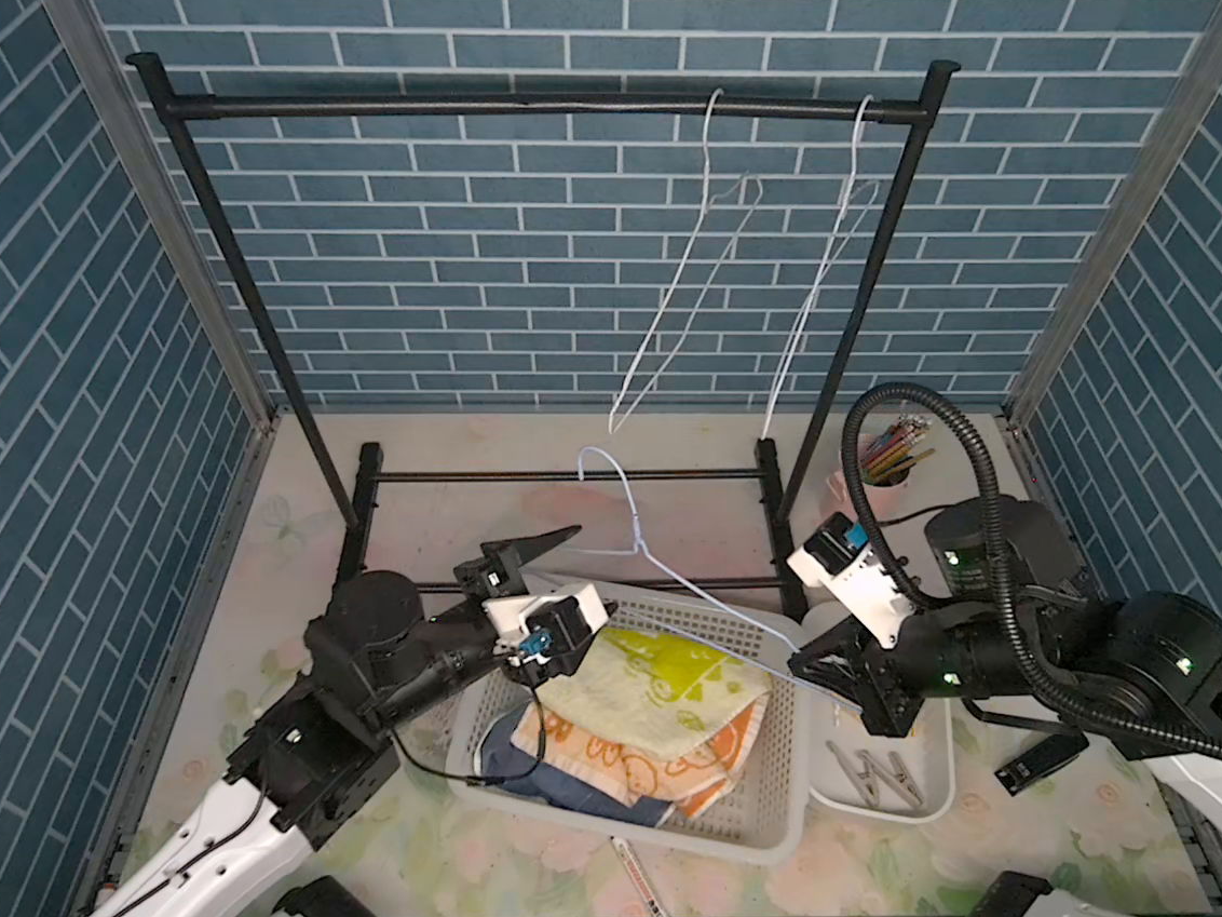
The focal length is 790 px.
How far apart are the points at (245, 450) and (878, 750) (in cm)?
100.0
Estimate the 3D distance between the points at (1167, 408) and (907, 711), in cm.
65.8
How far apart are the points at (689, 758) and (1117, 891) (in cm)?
45.8
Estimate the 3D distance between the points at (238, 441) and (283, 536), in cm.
22.6
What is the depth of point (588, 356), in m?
1.190
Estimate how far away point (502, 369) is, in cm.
122.2
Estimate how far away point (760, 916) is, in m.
0.791
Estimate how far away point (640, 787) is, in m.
0.819
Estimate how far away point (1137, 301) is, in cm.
101.2
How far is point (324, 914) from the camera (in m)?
0.659
